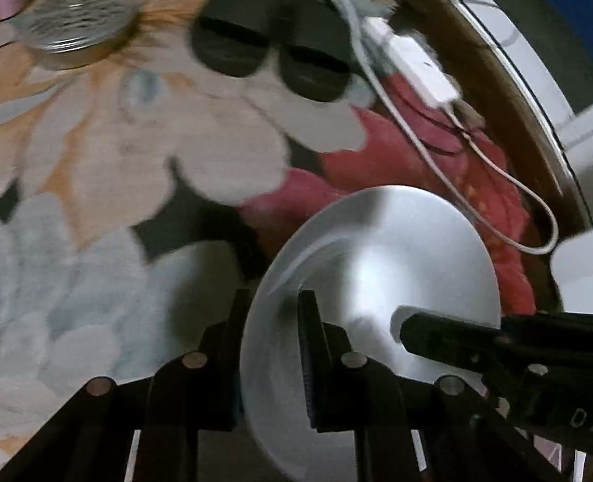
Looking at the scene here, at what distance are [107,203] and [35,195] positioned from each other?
0.07 metres

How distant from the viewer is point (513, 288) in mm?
395

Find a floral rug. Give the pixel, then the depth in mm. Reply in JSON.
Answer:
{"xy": [115, 164], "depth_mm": 233}

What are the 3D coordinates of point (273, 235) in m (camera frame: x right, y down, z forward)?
(-0.020, -0.005, 0.273)

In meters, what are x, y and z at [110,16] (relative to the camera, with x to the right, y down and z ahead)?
(-0.189, -0.228, 0.224)

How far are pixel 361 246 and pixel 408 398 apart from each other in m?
0.07

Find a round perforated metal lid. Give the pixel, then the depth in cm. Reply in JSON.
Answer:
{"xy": [79, 18], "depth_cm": 20.9}

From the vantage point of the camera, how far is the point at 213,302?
9.36 inches

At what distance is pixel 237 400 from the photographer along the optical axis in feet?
0.24

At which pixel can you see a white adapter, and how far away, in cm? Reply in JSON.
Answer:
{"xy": [422, 68], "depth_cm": 41.9}

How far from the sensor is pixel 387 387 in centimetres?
6.6

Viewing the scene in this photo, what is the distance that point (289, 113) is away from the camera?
31.8cm

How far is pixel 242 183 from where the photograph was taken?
275 mm

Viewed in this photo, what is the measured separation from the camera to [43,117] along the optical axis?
211 millimetres

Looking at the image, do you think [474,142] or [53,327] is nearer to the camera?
[53,327]

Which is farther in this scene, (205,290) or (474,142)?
(474,142)

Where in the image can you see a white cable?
[421,148]

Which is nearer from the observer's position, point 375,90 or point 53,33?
point 53,33

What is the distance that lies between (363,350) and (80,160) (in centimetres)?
25.7

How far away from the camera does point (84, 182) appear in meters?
0.22

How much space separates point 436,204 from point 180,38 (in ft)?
1.11
